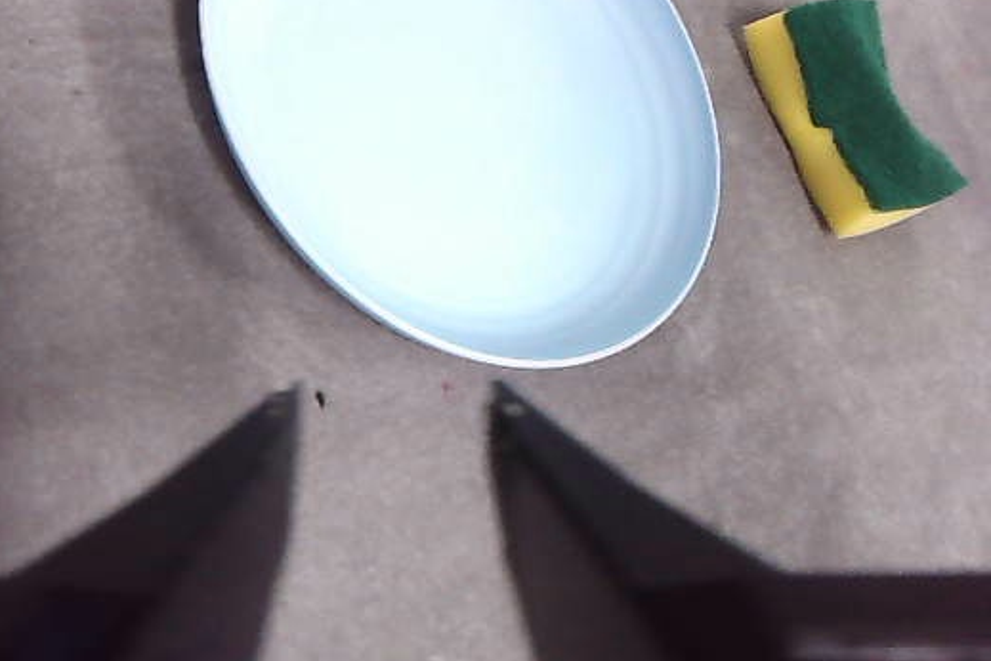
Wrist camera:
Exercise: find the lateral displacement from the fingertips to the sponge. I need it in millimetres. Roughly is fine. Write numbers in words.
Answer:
Right two hundred nine millimetres.
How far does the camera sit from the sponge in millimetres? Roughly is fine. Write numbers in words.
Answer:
Three hundred eighty-three millimetres.
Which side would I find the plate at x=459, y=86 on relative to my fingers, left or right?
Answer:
Right.
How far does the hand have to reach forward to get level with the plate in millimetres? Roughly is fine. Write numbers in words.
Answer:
Two hundred two millimetres.
